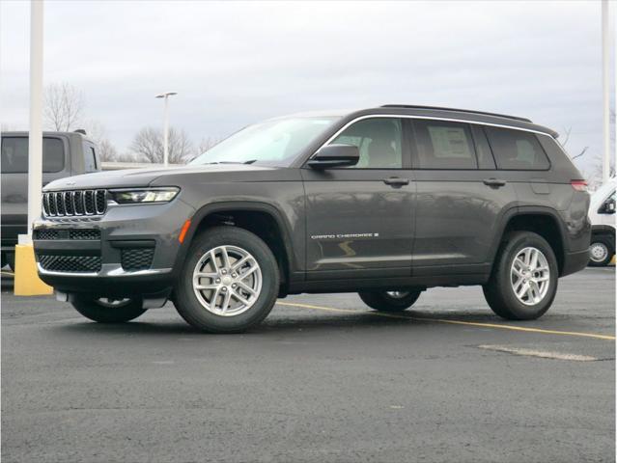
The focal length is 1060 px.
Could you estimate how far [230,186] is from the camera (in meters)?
8.15

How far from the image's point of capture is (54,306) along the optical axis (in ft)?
35.5

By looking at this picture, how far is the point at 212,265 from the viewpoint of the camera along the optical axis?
26.7ft

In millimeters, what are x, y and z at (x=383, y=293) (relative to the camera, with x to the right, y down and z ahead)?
(766, 634, 10750)

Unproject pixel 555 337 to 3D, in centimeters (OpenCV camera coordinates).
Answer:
(197, 84, 842)

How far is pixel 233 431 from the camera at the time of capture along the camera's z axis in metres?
4.58

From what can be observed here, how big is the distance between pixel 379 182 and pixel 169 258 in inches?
78.8

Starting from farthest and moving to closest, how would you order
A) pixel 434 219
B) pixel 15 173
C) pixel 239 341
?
pixel 15 173, pixel 434 219, pixel 239 341

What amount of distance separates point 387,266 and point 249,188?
1.48 m

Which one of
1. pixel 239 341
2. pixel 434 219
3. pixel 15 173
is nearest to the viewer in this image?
pixel 239 341

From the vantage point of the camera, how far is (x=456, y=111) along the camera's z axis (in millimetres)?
9719

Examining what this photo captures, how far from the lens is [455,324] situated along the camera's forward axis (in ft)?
30.8

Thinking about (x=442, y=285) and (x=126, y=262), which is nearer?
(x=126, y=262)

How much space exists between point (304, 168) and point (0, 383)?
11.5 feet

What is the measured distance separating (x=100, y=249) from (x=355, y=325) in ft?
8.17

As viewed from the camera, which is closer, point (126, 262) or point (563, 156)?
point (126, 262)

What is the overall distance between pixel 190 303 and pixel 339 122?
2082mm

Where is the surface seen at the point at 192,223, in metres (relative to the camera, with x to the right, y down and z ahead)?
(-0.87, -0.06, 7.95)

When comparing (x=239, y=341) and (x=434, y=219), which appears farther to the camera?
(x=434, y=219)

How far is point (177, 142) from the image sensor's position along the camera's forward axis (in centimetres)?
7725

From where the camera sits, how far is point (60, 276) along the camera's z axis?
27.1 ft

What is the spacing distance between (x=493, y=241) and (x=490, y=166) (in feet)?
2.29

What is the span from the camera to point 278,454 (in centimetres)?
418
